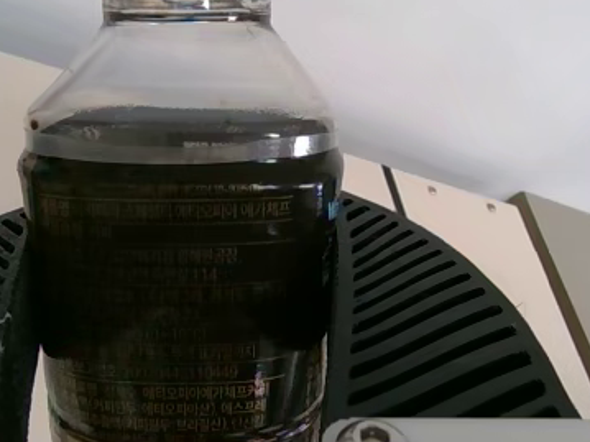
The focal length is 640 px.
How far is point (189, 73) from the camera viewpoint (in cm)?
10.3

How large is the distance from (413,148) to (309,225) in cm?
83.5

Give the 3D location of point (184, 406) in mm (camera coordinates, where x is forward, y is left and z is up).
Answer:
(106, 18, -31)

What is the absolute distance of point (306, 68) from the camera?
753 mm

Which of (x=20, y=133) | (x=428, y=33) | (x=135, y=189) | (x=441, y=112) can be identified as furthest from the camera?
(x=441, y=112)

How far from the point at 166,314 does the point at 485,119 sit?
848mm

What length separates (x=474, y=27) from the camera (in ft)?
2.42

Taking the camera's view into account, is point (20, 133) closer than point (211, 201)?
No

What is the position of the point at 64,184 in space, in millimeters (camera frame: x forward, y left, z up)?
(98, 36, 6)

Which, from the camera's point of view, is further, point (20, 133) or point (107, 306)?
point (20, 133)

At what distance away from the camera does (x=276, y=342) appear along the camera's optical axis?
10.8 cm

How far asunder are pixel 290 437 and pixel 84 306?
4.4cm

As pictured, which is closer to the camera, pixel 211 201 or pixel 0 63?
pixel 211 201

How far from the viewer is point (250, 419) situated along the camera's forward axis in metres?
0.11

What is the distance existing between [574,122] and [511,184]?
171 mm

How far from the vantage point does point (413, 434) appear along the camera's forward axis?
7.2cm

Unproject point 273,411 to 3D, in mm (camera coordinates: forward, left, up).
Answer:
(112, 4, -33)

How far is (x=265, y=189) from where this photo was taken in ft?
0.33

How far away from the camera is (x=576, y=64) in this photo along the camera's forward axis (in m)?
0.82

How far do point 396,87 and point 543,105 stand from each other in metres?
0.22

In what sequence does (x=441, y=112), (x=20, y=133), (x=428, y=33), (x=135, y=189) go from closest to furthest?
(x=135, y=189) < (x=20, y=133) < (x=428, y=33) < (x=441, y=112)

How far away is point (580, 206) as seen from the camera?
1.19 meters
